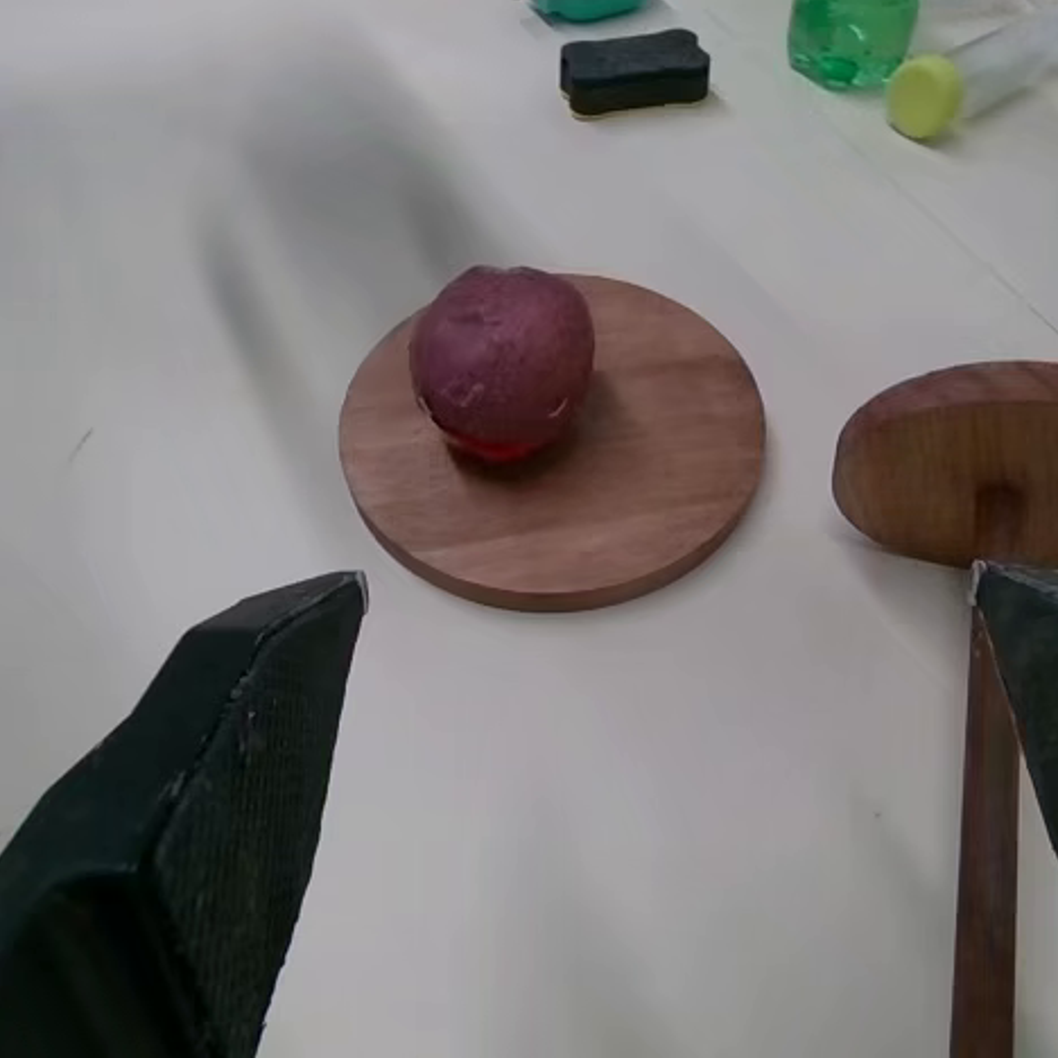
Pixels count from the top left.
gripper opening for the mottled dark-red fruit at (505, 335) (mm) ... 53
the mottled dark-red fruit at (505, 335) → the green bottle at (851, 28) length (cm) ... 30.1
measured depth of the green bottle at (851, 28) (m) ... 0.430
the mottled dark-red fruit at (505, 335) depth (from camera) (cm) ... 25.1
